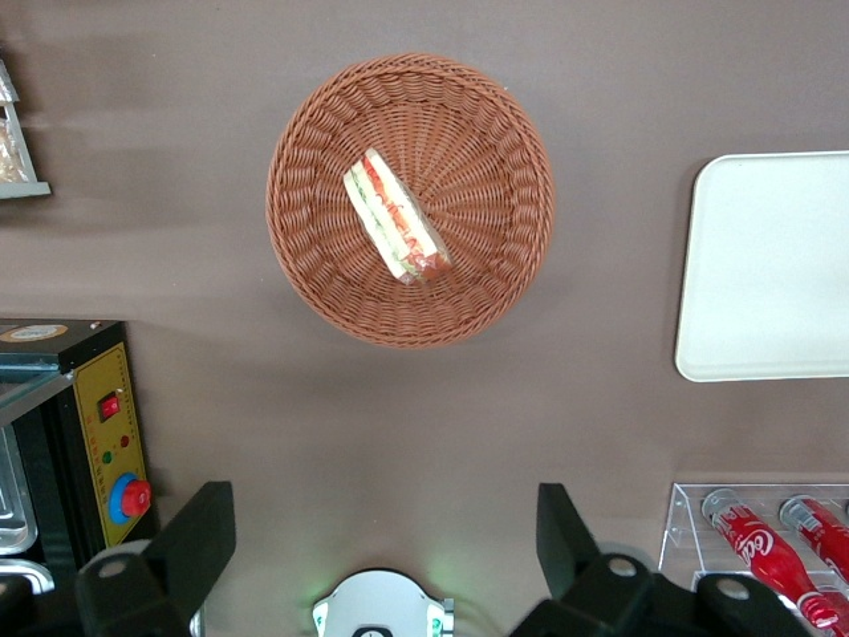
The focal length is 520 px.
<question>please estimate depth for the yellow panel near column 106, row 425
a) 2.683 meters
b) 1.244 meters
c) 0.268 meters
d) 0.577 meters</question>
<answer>d) 0.577 meters</answer>
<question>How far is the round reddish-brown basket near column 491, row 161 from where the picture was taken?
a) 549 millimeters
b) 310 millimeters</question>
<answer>a) 549 millimeters</answer>
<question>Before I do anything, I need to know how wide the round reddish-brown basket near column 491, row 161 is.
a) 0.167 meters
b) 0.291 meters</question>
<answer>b) 0.291 meters</answer>
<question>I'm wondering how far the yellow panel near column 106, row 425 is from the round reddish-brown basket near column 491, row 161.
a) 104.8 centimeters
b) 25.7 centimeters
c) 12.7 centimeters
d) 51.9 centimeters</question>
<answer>d) 51.9 centimeters</answer>
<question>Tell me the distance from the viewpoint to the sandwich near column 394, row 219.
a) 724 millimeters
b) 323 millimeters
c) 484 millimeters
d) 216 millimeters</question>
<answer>c) 484 millimeters</answer>
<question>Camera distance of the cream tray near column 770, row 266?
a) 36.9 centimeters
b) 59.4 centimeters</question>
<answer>b) 59.4 centimeters</answer>
